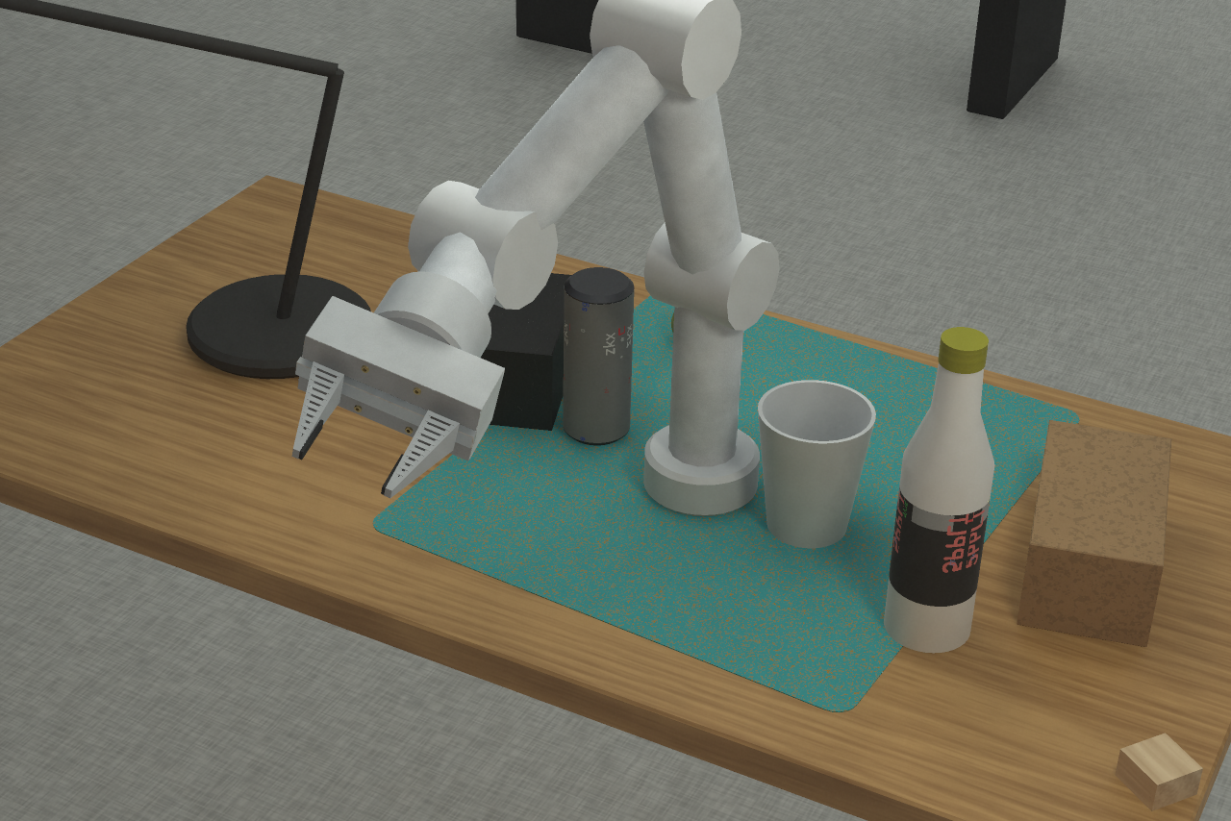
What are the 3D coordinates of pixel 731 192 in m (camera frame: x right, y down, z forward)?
(0.079, -0.148, 1.400)

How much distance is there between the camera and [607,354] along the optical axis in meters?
1.561

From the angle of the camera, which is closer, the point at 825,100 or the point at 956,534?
the point at 956,534

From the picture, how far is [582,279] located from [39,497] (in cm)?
44.1

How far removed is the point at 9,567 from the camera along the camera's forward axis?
2914 mm

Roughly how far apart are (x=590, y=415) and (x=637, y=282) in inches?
10.81

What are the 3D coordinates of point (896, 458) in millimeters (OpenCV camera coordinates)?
(219, 37, 1603)

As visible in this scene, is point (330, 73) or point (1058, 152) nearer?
point (330, 73)

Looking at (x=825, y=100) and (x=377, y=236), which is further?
(x=825, y=100)

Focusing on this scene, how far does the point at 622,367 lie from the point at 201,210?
2.435 m

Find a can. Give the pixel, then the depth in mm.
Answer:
(597, 355), 1560 mm

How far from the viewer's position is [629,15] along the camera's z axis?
50.70 inches

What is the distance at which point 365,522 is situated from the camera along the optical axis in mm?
1517

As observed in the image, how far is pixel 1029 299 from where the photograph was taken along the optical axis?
3635 millimetres

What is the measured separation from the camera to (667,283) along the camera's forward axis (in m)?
1.450

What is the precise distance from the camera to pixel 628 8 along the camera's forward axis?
1.289 metres

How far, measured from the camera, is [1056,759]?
1.315 metres

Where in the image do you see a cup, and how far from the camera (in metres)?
(813, 469), 1.452 metres

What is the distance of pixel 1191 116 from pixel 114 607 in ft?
8.396
